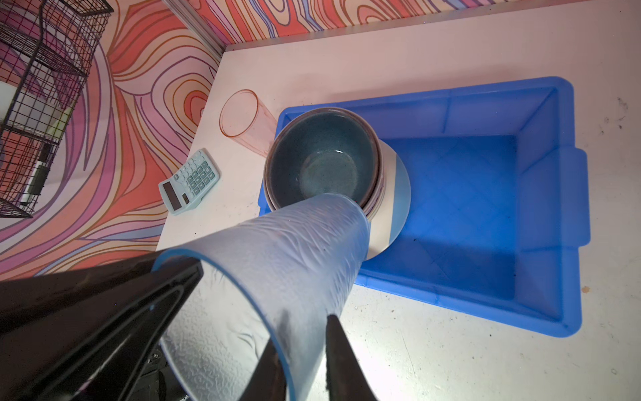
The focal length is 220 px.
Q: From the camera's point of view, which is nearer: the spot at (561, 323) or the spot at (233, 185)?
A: The spot at (561, 323).
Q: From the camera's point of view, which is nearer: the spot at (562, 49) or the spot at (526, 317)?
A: The spot at (526, 317).
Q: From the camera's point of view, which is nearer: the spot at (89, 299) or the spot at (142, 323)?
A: The spot at (89, 299).
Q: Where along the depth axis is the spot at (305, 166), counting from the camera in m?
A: 0.334 meters.
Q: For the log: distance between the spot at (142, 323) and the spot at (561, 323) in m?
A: 0.315 meters.
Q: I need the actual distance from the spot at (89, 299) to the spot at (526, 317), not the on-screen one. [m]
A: 0.314 meters.
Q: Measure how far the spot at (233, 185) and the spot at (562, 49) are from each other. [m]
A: 0.607 meters.
